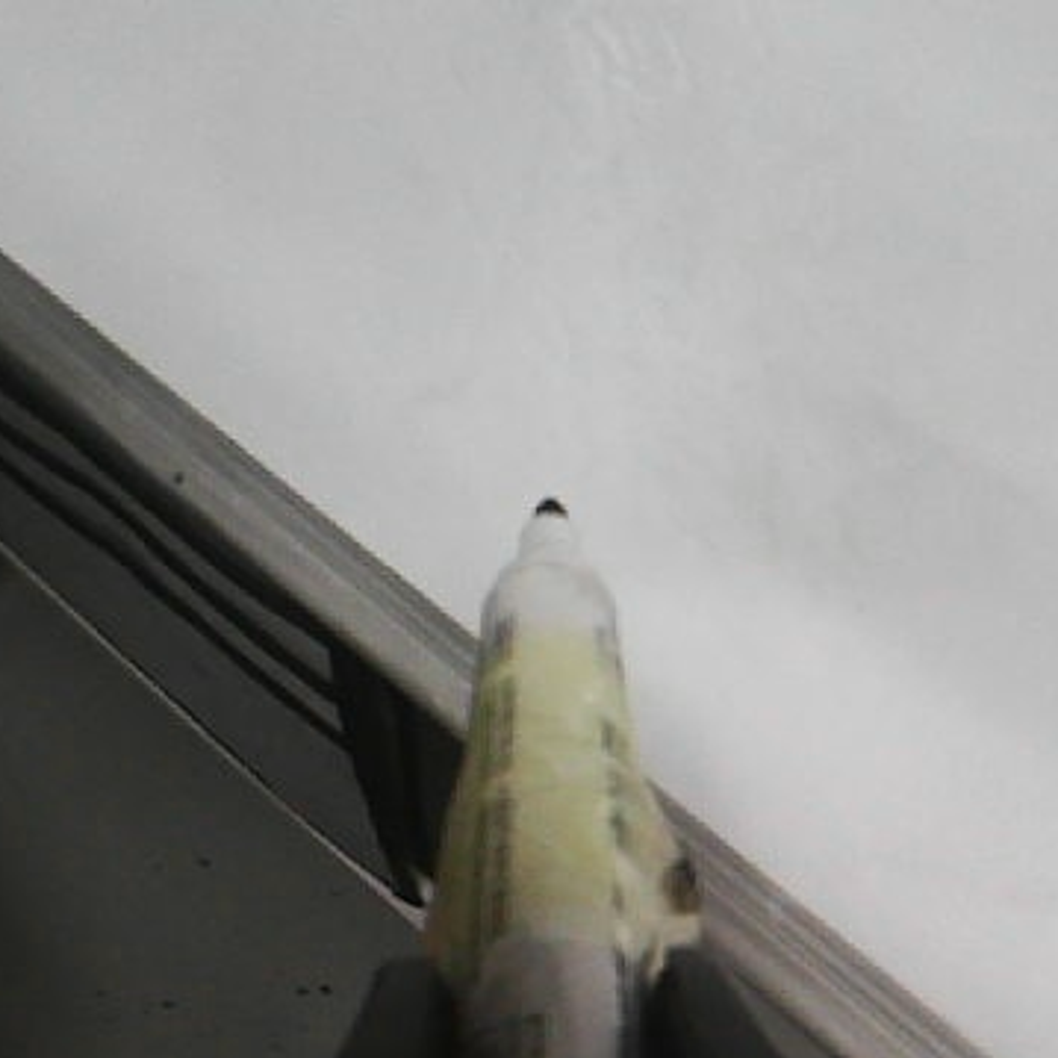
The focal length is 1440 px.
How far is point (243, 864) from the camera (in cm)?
118.3
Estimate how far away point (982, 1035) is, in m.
0.266
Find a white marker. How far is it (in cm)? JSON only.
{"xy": [561, 891], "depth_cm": 11.6}
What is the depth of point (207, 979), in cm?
114.0
